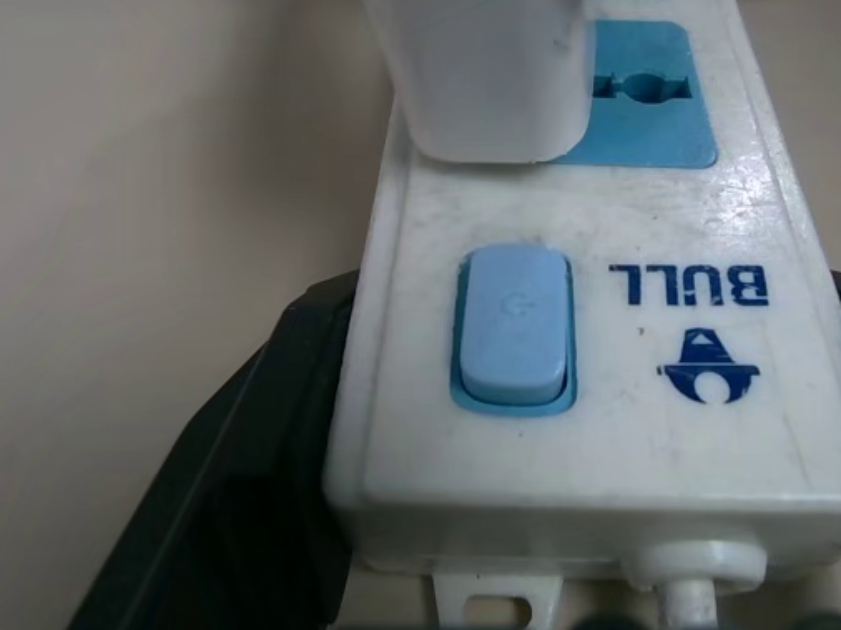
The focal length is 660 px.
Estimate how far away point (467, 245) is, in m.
0.079
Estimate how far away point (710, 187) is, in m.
0.086
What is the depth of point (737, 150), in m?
0.091
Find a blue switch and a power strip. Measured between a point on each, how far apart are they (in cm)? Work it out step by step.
Blue switch: at (514, 328), depth ≈ 6.9 cm
Power strip: at (614, 336), depth ≈ 7.2 cm
Difference across the image ≈ 1.1 cm
Depth difference = 7.2 - 6.9 = 0.3 cm
Straight-line distance = √(difference across the image² + depth difference²) = √(1.1² + 0.3²) = 1.1 cm
